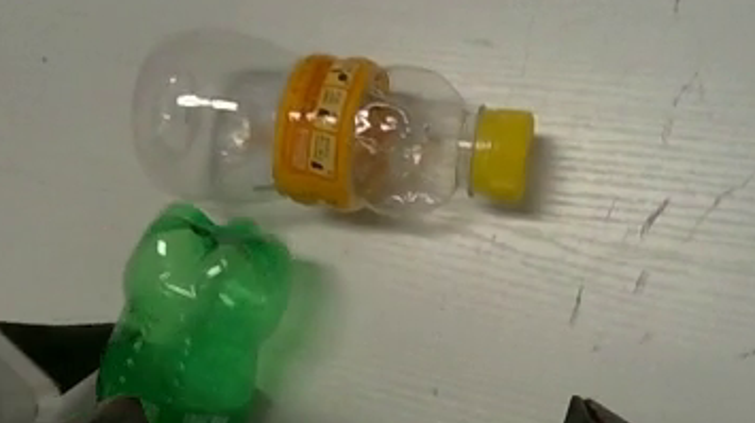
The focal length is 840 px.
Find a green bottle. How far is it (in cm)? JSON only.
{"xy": [207, 288], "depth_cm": 30.9}
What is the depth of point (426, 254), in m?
0.34
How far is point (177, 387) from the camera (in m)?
0.31
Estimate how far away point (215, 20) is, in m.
0.37
